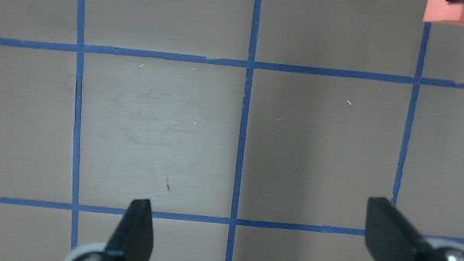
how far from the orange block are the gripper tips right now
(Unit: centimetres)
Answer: 35.2
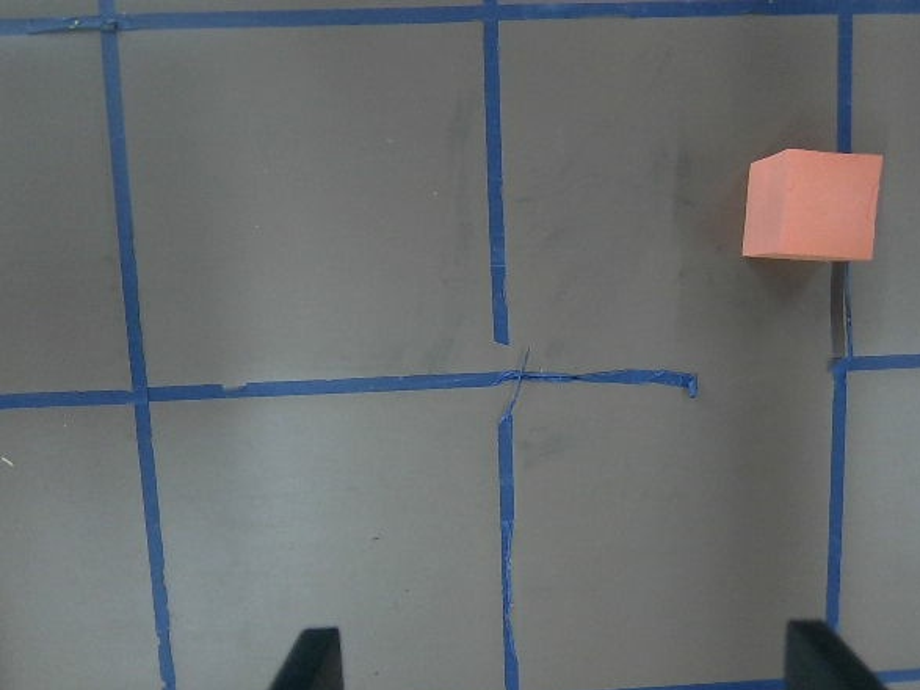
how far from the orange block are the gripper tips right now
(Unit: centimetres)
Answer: 37.0
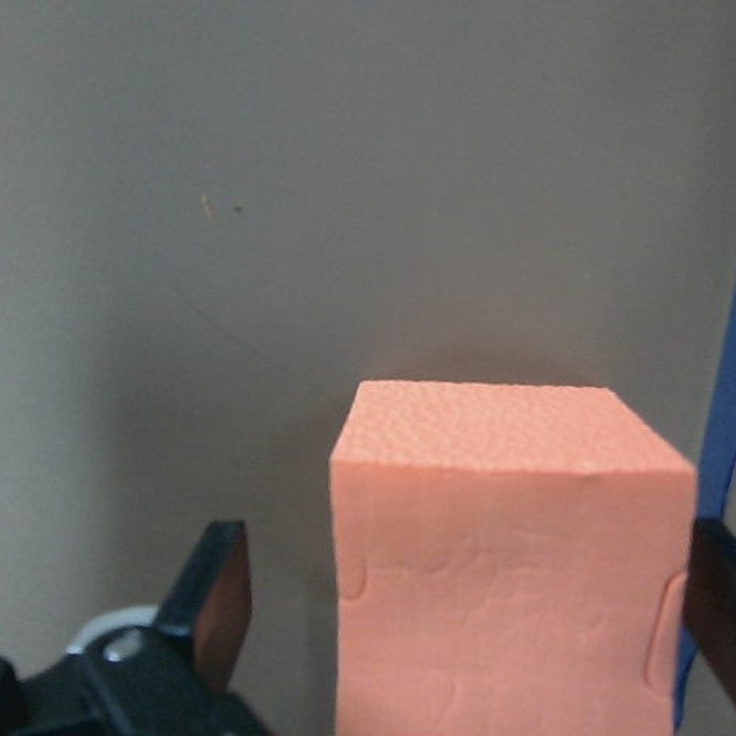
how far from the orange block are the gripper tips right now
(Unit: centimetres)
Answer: 4.5
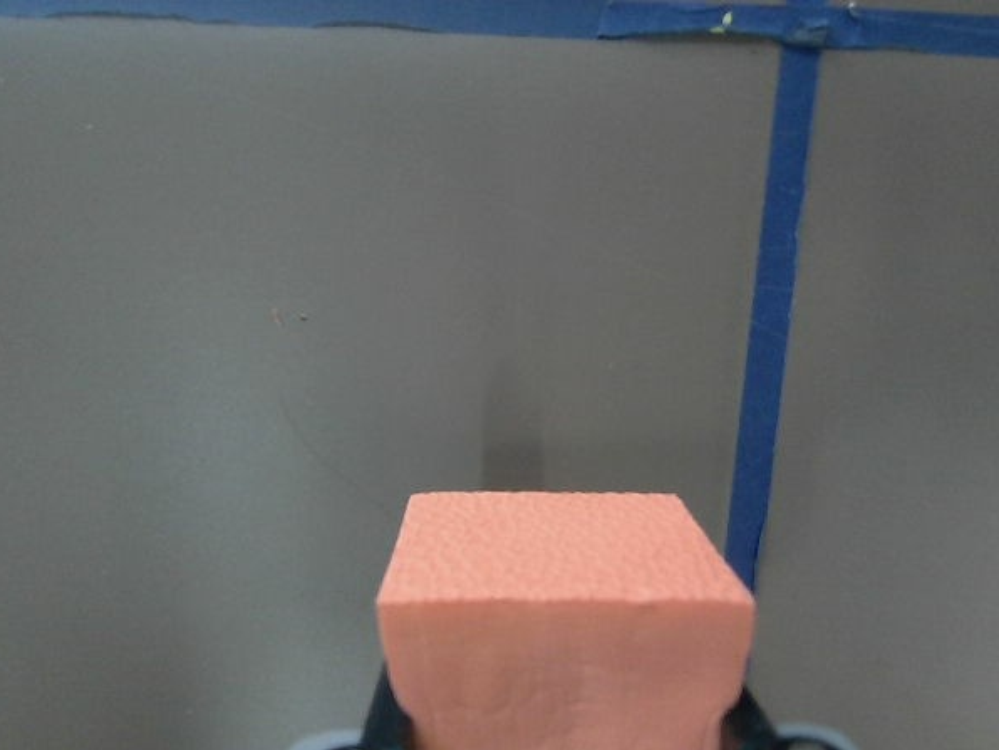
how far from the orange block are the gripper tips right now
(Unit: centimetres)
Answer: 4.4
